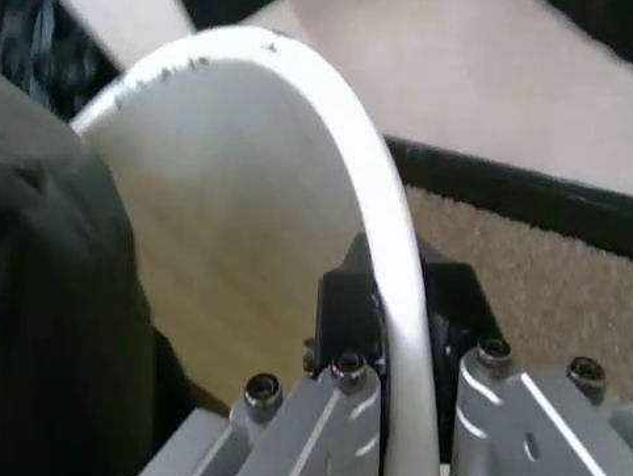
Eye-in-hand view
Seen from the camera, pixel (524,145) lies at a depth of three hundred fourteen millimetres.
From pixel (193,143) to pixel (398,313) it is one hundred twenty-three millimetres.
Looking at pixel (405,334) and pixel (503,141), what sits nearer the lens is pixel (405,334).
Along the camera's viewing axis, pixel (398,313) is one hundred one millimetres out.
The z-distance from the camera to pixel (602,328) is three hundred fourteen millimetres.
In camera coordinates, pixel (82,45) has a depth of eight hundred seventy millimetres.
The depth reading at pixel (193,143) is one hundred ninety millimetres.
